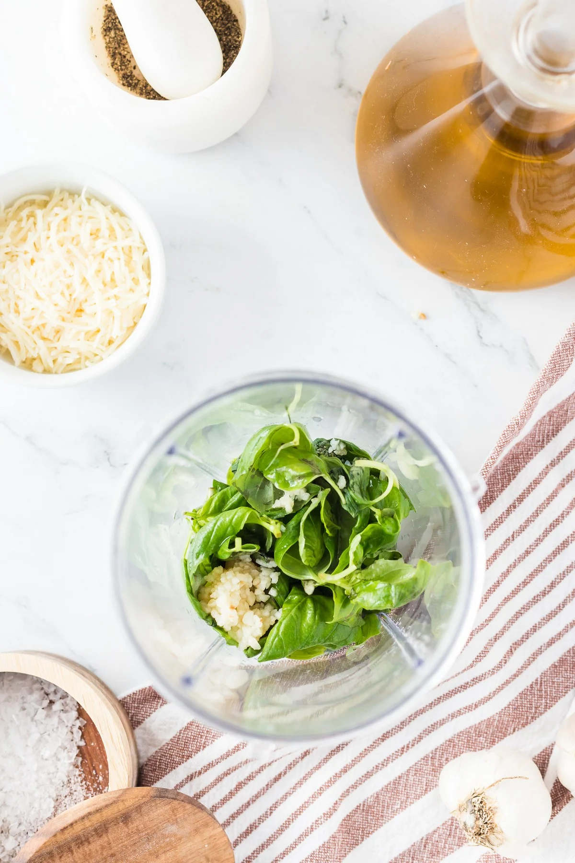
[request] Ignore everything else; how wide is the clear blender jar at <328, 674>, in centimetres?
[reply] approximately 13.3 centimetres
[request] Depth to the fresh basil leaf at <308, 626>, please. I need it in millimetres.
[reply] approximately 434 millimetres
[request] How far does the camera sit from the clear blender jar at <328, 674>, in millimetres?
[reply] approximately 464 millimetres
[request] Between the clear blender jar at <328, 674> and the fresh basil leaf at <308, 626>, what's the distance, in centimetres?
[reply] approximately 3.9 centimetres
